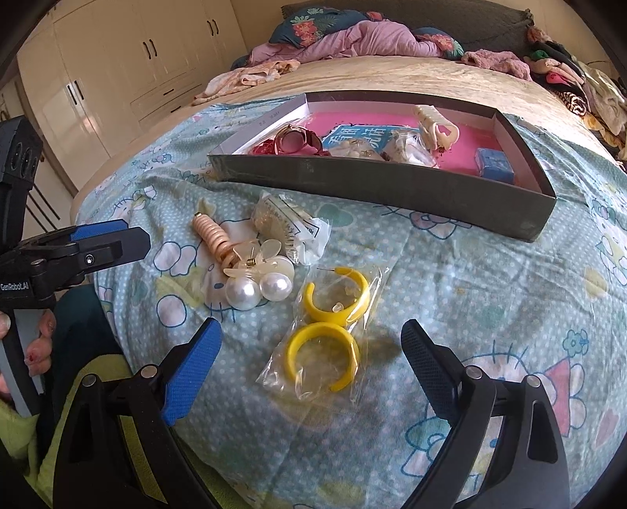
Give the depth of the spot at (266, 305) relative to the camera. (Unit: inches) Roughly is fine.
Around 6 inches.
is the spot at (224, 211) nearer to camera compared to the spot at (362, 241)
No.
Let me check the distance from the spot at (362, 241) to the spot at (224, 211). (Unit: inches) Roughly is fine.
Around 5 inches.
